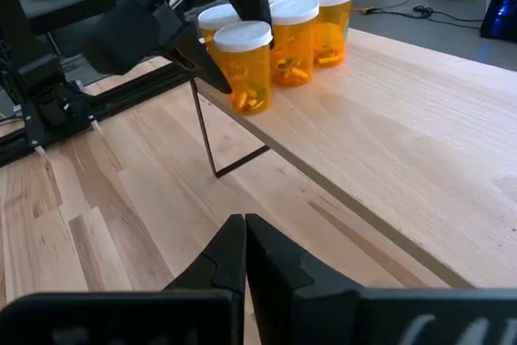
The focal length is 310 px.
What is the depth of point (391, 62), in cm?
29.1
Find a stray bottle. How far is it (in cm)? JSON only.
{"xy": [243, 38], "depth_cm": 22.4}
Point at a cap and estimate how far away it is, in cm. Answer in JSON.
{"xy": [219, 15], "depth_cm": 26.5}
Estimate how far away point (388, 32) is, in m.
2.399
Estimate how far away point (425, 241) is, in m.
0.163
